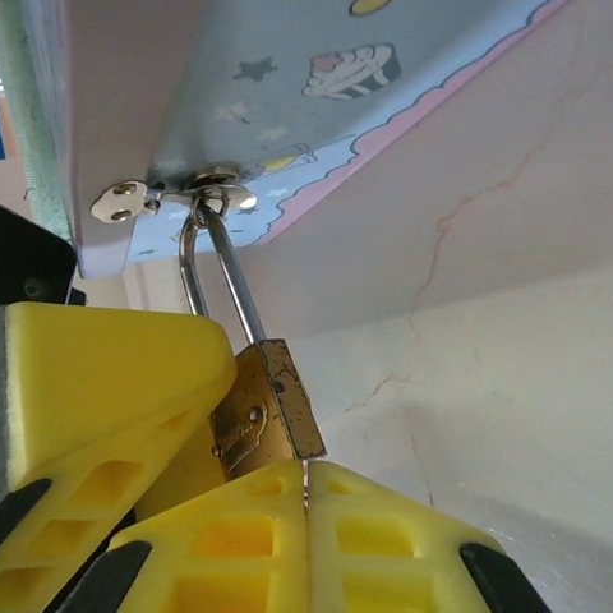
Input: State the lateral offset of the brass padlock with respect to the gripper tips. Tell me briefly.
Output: About 8 mm left, I think.
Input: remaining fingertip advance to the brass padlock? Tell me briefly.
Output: Approximately 10 mm.
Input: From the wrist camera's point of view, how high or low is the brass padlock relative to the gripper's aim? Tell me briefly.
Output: Looks like 6 mm up.
